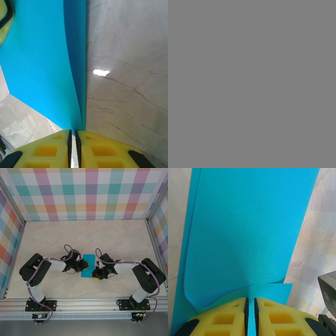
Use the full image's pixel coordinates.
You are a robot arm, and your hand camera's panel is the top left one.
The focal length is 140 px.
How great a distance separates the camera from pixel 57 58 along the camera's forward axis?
0.071 meters

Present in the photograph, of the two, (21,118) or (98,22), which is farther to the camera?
(21,118)

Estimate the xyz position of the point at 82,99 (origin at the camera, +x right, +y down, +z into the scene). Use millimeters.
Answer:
(-1, 8, 73)

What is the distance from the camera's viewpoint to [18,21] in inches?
2.95

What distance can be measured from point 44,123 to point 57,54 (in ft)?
0.241

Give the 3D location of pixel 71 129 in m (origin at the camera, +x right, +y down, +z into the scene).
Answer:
(-0.008, 0.029, 0.085)

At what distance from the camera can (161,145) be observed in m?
0.058

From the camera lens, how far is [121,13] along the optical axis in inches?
1.76

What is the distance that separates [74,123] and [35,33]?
58 mm

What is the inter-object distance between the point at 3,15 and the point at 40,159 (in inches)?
2.69

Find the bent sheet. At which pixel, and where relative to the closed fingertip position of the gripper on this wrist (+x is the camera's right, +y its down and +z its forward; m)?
(39,70), offset (-0.022, -0.044, -0.007)

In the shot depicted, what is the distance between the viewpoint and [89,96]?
7.0 centimetres

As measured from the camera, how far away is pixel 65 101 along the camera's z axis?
0.274 feet

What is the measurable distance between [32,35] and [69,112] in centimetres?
5.0

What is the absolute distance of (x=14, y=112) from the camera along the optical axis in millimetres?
156

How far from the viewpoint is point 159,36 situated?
42 millimetres

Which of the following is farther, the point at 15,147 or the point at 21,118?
the point at 15,147

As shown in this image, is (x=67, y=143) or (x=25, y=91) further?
(x=25, y=91)
